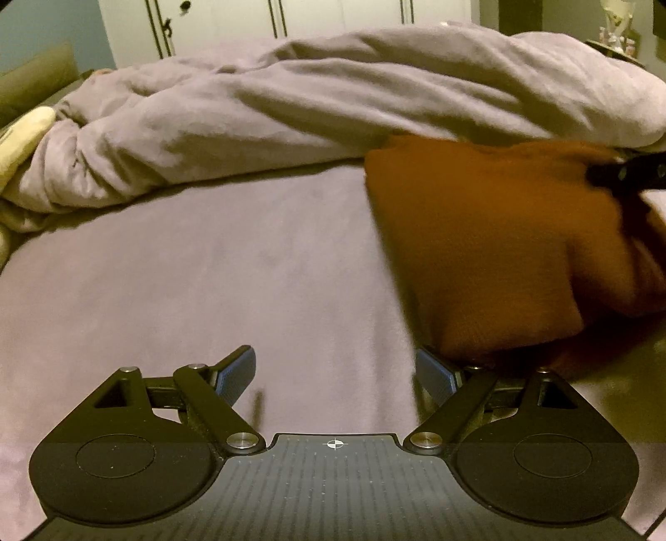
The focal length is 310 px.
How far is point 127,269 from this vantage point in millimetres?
274

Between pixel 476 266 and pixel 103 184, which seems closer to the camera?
pixel 476 266

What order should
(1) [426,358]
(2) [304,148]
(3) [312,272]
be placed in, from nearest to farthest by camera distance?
1. (1) [426,358]
2. (3) [312,272]
3. (2) [304,148]

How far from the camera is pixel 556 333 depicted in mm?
109

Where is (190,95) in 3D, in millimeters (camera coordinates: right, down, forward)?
(-188, -235, 326)

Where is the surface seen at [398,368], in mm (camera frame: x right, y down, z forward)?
(38, 54, 175)

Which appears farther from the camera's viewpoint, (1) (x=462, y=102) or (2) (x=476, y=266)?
(1) (x=462, y=102)

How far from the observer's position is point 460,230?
143mm

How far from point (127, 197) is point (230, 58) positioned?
0.371 meters

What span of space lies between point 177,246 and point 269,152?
14.7 centimetres

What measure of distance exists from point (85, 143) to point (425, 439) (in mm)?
547

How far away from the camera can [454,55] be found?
28.5 centimetres

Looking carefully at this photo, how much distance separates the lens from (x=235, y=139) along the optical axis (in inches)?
12.58

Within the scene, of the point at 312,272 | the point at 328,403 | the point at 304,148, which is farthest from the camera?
the point at 304,148

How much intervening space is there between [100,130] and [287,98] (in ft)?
1.009

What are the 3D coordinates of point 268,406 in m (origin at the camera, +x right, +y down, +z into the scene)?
(-0.038, 0.076, 0.168)

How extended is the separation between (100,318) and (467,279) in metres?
0.300

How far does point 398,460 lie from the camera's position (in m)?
0.055

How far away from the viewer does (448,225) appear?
0.151 meters

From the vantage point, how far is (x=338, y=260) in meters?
0.243

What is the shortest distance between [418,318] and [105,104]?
2.564ft

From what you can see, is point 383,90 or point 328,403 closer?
point 328,403

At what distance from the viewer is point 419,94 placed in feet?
0.971
